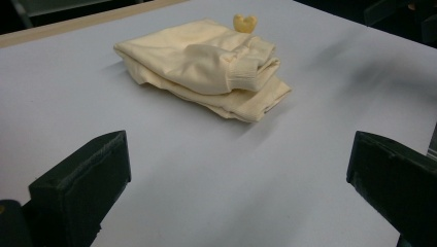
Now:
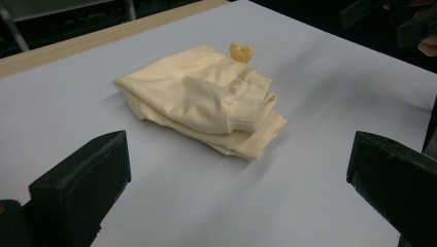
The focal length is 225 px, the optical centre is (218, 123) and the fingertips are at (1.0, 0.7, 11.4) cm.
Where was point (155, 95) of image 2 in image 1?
[154, 58]
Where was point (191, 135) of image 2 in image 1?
[190, 98]
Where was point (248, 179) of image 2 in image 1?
[248, 143]
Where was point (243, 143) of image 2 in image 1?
[243, 104]
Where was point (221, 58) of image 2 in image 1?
[224, 30]
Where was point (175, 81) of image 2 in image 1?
[177, 50]
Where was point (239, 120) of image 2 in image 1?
[238, 76]
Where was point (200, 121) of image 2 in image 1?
[198, 79]
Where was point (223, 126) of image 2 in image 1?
[221, 83]
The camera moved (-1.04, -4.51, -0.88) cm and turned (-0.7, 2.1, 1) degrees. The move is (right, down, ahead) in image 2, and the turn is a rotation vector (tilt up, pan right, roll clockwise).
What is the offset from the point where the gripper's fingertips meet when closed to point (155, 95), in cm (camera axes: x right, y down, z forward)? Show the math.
In image 1: (154, 58)
Lens distortion: small
With the camera's turn undone = (154, 58) rotated by (0.7, -2.1, -1) degrees = (144, 55)
Shift in y = 55 - 95 = -40 px
Pixels from centre = 55 - 123 = -68 px
Depth = (focal length * move down - pixels from centre * move ahead) / shift = (225 * (-4.51) - (-68) * (-0.88)) / (-40) = (-1014.75 - 59.84) / (-40) = -1074.59 / (-40) = 26.9 cm
Right of the camera = (x - centre x) * depth / focal length = (155 - 218) * 26.9 / 225 = -7.5 cm
Down from the camera = (y - centre y) * depth / focal length = (95 - 123) * 26.9 / 225 = -3.3 cm
From the fingertips = (right, down, depth) - fingertips = (-7.5, -3.3, 26.9) - (1.0, 0.7, 11.4) = (-8.5, -4.0, 15.5) cm
Would closing now pinch that exact spot? no
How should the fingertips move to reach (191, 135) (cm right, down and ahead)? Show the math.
In image 1: (190, 98)
Lens distortion: small
With the camera's turn undone = (190, 98) rotated by (0.7, -2.1, -1) degrees = (181, 96)
Shift in y = 96 - 135 = -39 px
Pixels from centre = 96 - 123 = -27 px
Depth = (focal length * move down - pixels from centre * move ahead) / shift = (225 * (-4.51) - (-27) * (-0.88)) / (-39) = (-1014.75 - 23.76) / (-39) = -1038.51 / (-39) = 26.6 cm
Right of the camera = (x - centre x) * depth / focal length = (191 - 218) * 26.6 / 225 = -3.2 cm
Down from the camera = (y - centre y) * depth / focal length = (135 - 123) * 26.6 / 225 = 1.4 cm
From the fingertips = (right, down, depth) - fingertips = (-3.2, 1.4, 26.6) - (1.0, 0.7, 11.4) = (-4.2, 0.7, 15.2) cm
Would closing now pinch that exact spot? no
